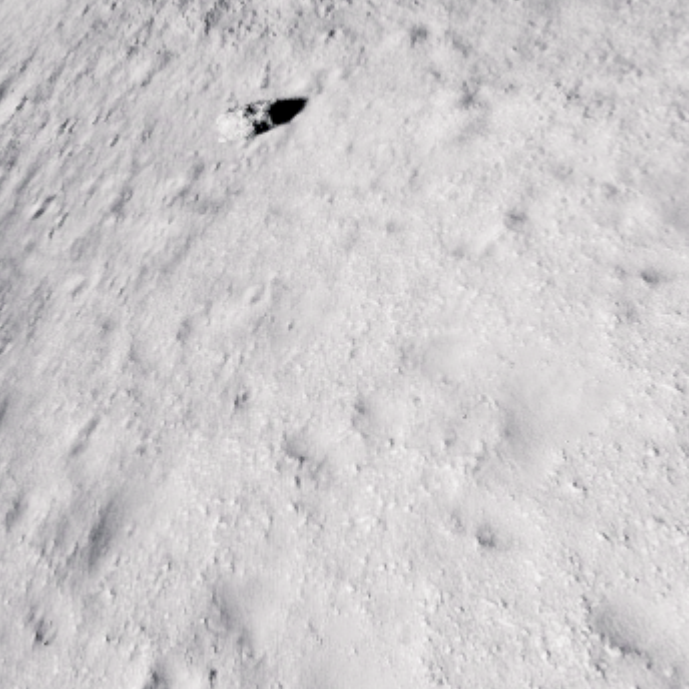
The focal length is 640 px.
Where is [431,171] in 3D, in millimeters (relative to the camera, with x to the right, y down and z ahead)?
(1577, -3312, 12237)

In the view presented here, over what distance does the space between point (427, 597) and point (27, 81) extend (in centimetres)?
2216

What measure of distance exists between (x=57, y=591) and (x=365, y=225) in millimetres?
7822

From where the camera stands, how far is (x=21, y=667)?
8344mm

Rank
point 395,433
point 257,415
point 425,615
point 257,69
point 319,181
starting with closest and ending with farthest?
point 425,615 < point 395,433 < point 257,415 < point 319,181 < point 257,69

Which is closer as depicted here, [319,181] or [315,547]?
[315,547]

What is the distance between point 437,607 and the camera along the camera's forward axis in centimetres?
728

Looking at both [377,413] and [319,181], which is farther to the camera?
[319,181]

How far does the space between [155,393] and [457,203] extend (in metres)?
6.20

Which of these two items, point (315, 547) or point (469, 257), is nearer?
point (315, 547)

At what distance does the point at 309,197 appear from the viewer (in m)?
13.0

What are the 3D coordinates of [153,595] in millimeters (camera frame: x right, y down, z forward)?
(-2529, 3236, 8398)

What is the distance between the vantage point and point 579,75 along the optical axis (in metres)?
12.5

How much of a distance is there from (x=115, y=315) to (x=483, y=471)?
7992 millimetres

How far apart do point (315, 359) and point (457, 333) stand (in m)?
2.17

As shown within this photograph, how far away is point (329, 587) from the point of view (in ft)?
25.5

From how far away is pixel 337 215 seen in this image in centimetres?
1239

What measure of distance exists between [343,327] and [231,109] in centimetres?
853

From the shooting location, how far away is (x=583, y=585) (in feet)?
22.8

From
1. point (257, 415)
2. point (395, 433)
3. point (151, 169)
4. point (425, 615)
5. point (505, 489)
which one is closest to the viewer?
point (425, 615)

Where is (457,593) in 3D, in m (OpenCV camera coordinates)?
(1.11, 2.57, 7.29)

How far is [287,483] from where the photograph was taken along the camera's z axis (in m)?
8.85

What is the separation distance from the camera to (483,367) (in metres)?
9.04
